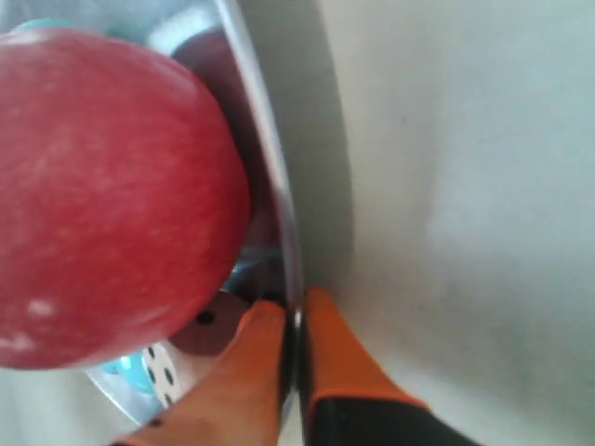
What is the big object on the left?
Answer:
a shiny, round red object
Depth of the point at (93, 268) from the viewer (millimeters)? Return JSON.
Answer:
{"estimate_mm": 88}
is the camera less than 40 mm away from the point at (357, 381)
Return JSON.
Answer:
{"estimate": false}
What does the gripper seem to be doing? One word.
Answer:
grasping
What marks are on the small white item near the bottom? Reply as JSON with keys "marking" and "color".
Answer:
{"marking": "dots", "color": "black"}
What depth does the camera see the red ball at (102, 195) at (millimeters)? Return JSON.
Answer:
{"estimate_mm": 88}
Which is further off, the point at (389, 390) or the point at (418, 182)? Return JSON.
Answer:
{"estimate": "point at (418, 182)"}
